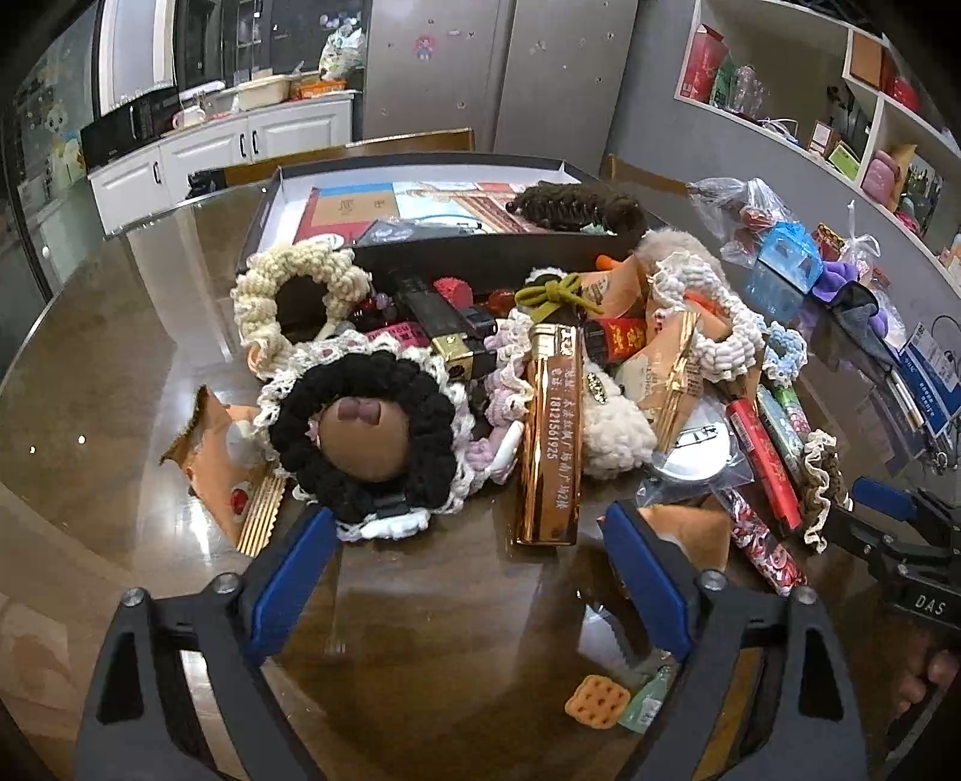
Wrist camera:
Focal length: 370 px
Does a 8 mm opening suffice to grasp the gold lighter across its width?
a) Yes
b) No
b
Which is farther out, the open black box or the black scrunchie?
a) the black scrunchie
b) the open black box
b
How far is the gold lighter from me, looking through this camera?
a) 122 mm
b) 187 mm
a
